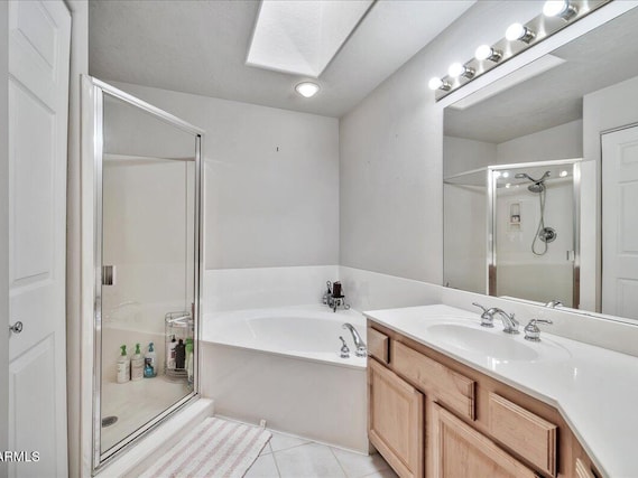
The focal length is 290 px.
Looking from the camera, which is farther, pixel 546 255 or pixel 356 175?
pixel 356 175

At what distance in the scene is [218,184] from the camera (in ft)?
8.40

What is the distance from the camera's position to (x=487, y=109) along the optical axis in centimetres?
155

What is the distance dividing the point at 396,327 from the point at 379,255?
1076 mm

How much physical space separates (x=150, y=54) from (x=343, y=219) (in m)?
1.98

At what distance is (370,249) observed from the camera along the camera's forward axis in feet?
8.09

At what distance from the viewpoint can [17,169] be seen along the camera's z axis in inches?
34.9

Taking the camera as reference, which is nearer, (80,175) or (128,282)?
(80,175)

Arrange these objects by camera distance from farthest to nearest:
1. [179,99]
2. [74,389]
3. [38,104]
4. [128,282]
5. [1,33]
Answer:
[179,99], [128,282], [74,389], [38,104], [1,33]

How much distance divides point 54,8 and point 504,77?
194 centimetres

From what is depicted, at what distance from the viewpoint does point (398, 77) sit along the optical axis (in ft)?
6.98

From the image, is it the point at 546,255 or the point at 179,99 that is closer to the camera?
the point at 546,255

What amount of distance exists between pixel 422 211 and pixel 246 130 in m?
1.73

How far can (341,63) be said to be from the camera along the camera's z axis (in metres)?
2.03

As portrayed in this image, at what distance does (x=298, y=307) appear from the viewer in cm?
278

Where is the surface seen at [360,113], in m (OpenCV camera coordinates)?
(0.37, -1.13, 2.62)

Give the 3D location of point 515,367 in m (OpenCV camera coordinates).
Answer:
(0.60, 0.39, 0.89)

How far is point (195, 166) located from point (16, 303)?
152 cm

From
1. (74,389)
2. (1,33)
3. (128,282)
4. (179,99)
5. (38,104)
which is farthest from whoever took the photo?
(179,99)

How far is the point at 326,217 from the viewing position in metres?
2.95

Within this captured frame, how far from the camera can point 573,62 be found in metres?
1.17

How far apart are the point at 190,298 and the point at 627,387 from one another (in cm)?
226

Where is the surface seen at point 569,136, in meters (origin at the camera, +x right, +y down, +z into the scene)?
(1.00, -0.41, 1.17)
